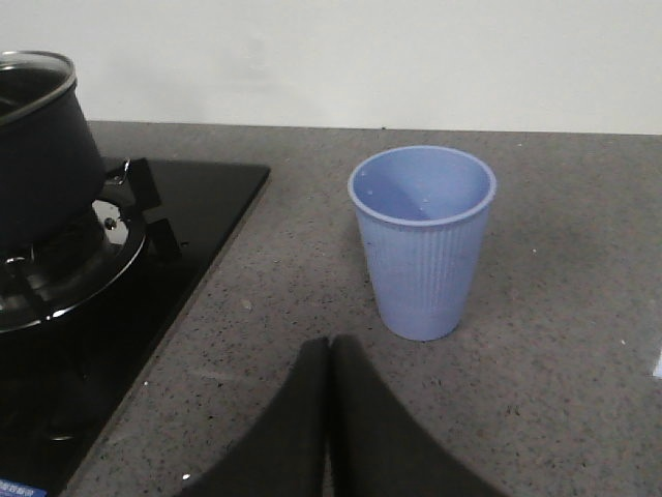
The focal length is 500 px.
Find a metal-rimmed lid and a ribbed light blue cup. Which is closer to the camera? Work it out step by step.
Metal-rimmed lid: pixel (35, 78), depth ≈ 39.0 cm
Ribbed light blue cup: pixel (421, 199), depth ≈ 33.0 cm
Comparison: 33.0 < 39.0
Closer to the camera: ribbed light blue cup
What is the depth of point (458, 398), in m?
0.297
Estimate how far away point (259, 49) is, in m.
0.552
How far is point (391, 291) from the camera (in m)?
0.305
